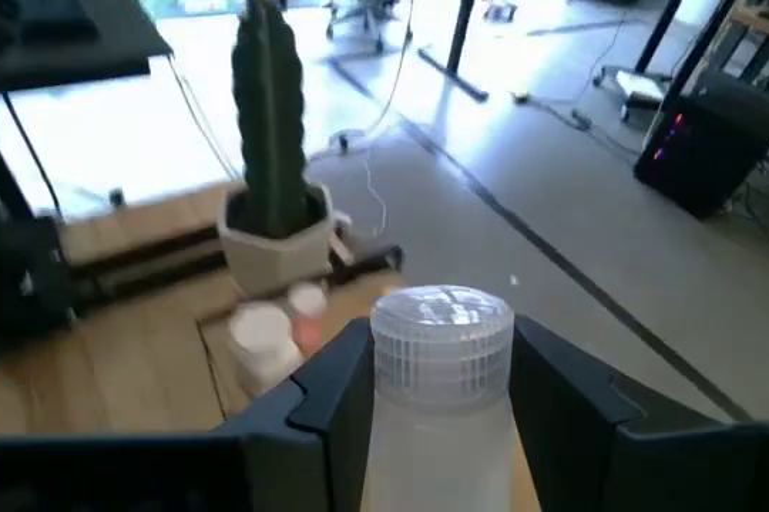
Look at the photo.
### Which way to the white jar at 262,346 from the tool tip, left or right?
left

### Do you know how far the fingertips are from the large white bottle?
around 1.5 centimetres

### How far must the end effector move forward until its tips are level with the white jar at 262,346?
around 17.0 centimetres

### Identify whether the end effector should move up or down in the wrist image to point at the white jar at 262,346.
down

